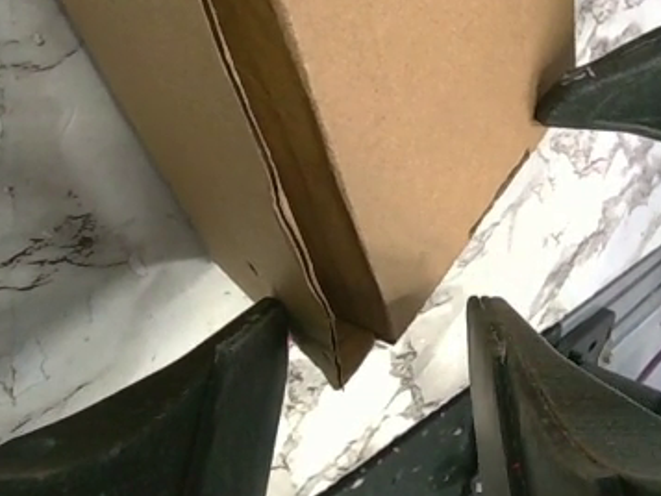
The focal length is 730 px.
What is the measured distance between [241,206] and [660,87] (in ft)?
0.34

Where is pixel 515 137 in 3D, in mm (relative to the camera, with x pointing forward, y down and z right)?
(161, -25, 42)

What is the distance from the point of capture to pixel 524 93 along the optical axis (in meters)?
0.16

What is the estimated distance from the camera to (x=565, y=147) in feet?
1.11

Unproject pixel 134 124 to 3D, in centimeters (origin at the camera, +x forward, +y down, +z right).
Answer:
(14.5, -2.4, -3.8)

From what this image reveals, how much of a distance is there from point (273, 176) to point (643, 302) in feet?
1.79

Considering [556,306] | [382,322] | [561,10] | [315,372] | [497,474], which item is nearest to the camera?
[497,474]

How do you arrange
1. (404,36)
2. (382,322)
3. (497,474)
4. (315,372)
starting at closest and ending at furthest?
(497,474) → (404,36) → (382,322) → (315,372)

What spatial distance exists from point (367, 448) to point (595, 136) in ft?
0.68

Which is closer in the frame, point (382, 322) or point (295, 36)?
point (295, 36)

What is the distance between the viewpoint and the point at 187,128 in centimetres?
12.4

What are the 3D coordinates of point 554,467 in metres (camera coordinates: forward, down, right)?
(0.062, 0.019, 0.020)

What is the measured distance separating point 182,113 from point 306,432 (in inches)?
5.56

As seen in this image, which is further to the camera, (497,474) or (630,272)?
(630,272)

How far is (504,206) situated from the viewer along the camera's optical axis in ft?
1.00

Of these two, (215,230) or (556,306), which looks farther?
(556,306)

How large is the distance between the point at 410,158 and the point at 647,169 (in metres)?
0.41

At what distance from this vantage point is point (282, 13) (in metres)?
0.09

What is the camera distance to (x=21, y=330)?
0.14m

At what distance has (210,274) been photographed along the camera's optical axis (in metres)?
0.18

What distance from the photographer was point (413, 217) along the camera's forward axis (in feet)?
0.44

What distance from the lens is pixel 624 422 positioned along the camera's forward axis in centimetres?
7.9

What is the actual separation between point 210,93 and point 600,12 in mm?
274
